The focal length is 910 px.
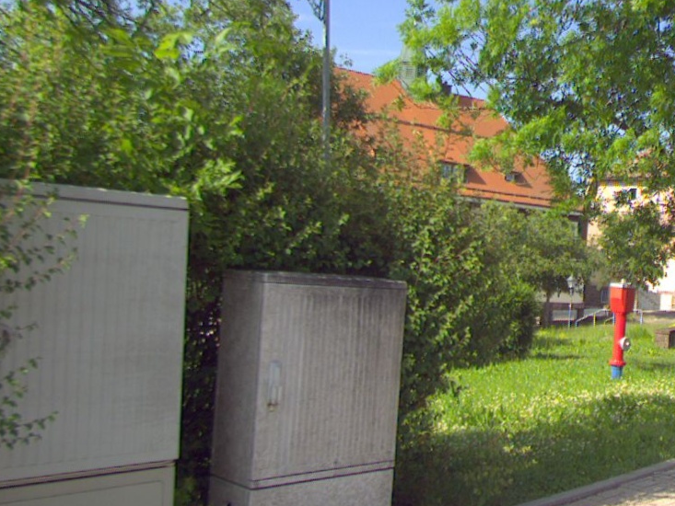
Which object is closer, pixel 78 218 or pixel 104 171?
pixel 78 218

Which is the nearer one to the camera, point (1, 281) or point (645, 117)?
point (1, 281)

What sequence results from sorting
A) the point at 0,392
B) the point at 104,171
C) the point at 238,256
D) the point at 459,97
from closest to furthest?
the point at 0,392 → the point at 104,171 → the point at 238,256 → the point at 459,97

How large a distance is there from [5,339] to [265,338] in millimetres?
1000

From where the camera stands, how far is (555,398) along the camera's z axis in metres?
8.75

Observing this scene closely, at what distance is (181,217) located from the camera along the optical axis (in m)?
3.77

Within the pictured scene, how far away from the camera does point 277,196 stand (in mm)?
4318

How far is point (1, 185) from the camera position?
122 inches

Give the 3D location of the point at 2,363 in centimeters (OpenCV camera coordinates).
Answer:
(-107, 35, 328)

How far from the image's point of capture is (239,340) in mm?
3998

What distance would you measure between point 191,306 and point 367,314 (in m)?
0.76

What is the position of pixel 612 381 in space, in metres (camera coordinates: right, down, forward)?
(3.36, 1.52, 10.77)

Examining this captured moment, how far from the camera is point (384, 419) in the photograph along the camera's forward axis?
809cm

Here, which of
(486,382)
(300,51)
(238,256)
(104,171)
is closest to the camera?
(104,171)

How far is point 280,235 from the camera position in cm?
428

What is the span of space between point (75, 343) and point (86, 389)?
0.17 m

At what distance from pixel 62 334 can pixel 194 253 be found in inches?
30.3

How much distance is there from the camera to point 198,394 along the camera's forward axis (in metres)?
4.37

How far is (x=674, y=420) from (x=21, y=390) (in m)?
5.64

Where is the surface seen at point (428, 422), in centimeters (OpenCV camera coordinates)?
(82, 145, 804)

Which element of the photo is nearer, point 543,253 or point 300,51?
point 300,51

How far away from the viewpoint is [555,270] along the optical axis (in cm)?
5587

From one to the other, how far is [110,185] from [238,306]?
27.2 inches
